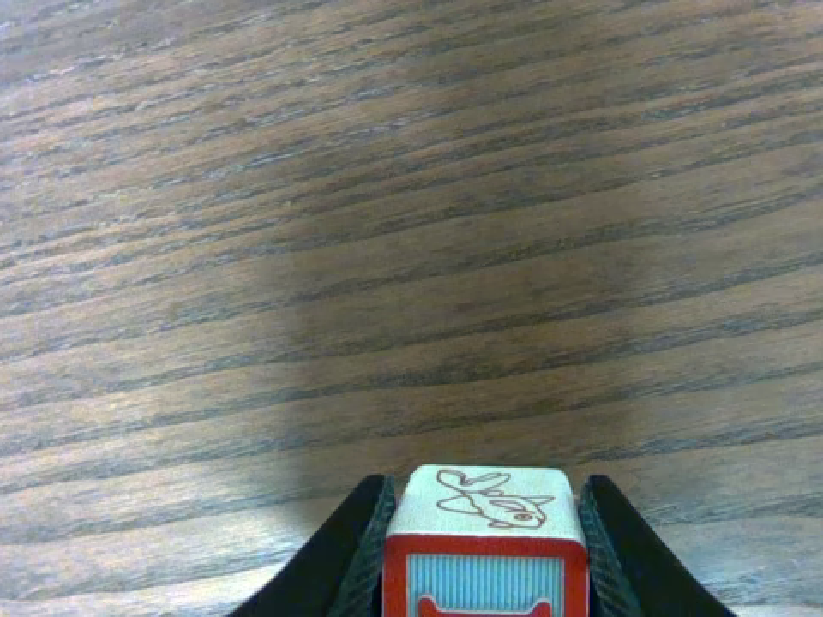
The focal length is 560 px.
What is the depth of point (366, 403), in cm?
11.0
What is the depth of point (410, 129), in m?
0.11
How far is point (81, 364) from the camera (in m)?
0.11
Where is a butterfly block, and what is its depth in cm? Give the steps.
Position in the image: (486, 545)
Edges: (386, 540), (583, 540)
Size in the image = 583 - 386 = 197 px
True size: about 2.7 cm
Depth = focal length * true size / size in the image = 560 * 2.7 / 197 = 7.7 cm
